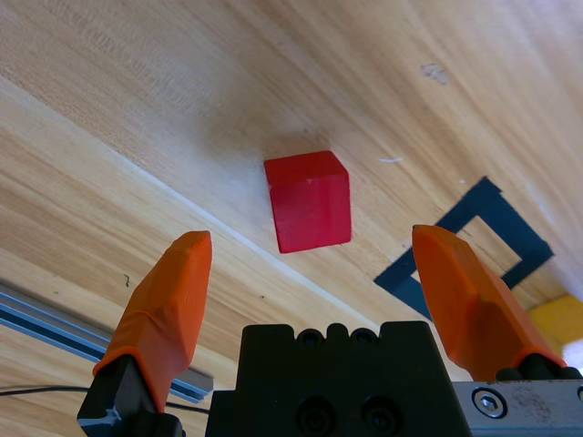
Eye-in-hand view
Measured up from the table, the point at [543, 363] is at 0.151 meters.
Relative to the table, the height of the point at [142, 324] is 0.128 meters.
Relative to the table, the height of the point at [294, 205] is 0.041 meters.
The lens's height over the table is 0.201 meters.
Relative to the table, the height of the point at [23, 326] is 0.015 meters.
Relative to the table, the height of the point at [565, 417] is 0.166 meters.
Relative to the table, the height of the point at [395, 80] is 0.000 meters.
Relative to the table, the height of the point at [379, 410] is 0.162 meters.
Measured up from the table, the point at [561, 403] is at 0.163 meters.
